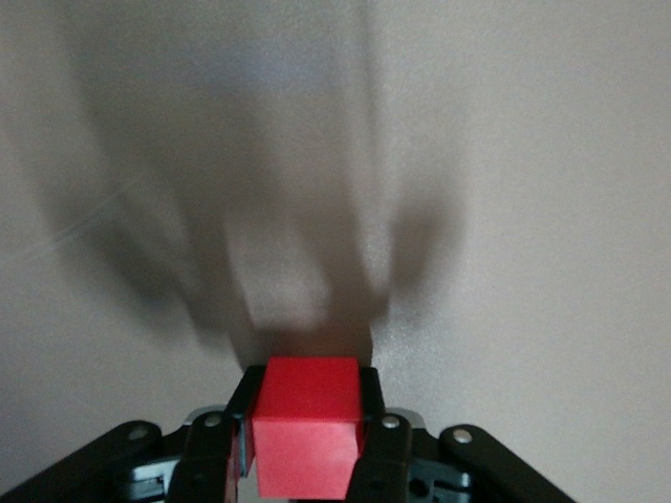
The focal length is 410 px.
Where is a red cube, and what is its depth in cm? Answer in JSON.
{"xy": [308, 414], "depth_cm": 12.4}
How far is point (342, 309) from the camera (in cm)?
15.6
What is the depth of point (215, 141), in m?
0.130
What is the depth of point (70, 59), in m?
0.119
